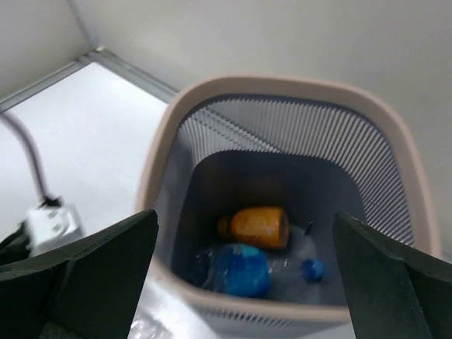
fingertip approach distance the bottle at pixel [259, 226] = 0.181 metres
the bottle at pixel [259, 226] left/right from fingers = right: 0.012 metres
